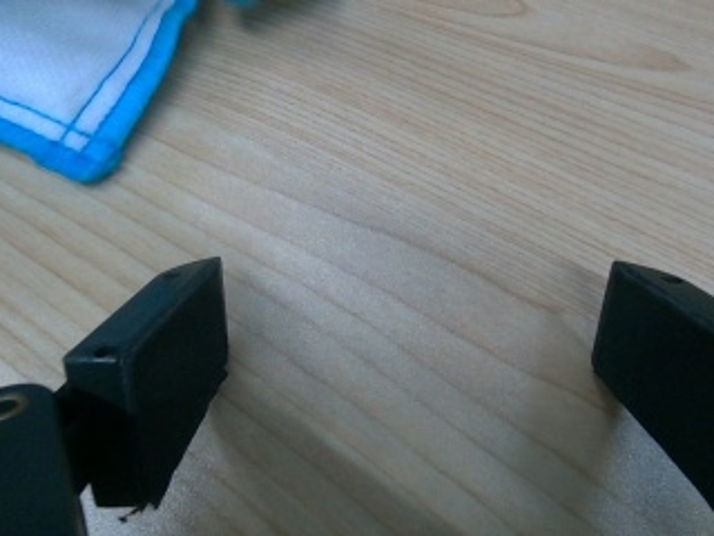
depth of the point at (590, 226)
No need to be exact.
about 116 mm
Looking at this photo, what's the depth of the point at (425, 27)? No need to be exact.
about 151 mm
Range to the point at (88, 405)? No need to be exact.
about 62 mm
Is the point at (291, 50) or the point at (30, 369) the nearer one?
the point at (30, 369)
